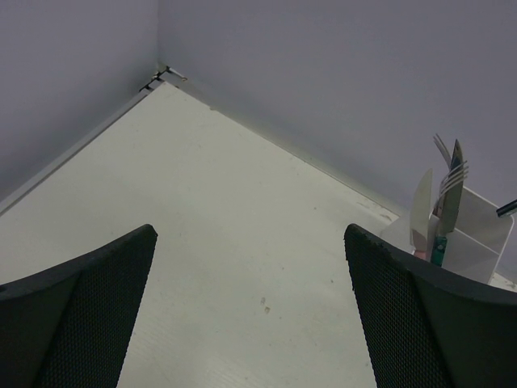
**Question:** Please estimate how far the holder at column 472, row 239 lies ahead of the gripper tips along its pointing axis. Give it in cm.
**Answer:** 12.3 centimeters

**Question:** need to line the fingers up with the holder at column 472, row 239, which way, left or right?
**Answer:** Right

